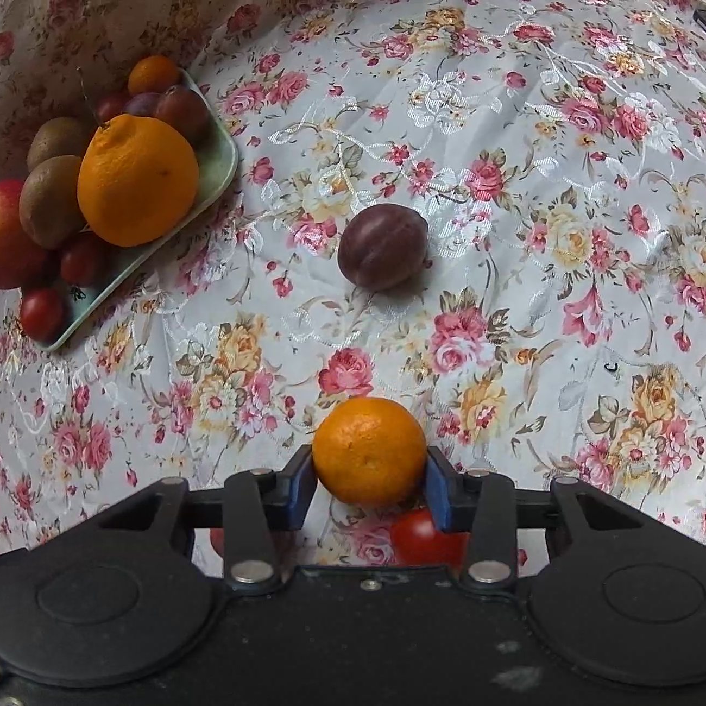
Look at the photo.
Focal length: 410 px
Give me the width of the orange at (x=369, y=447), please. (Unit: cm) Number only. 3.7
Looking at this photo, what's the depth of the floral cloth at (x=599, y=317)? (Unit: cm) Number only. 16.7
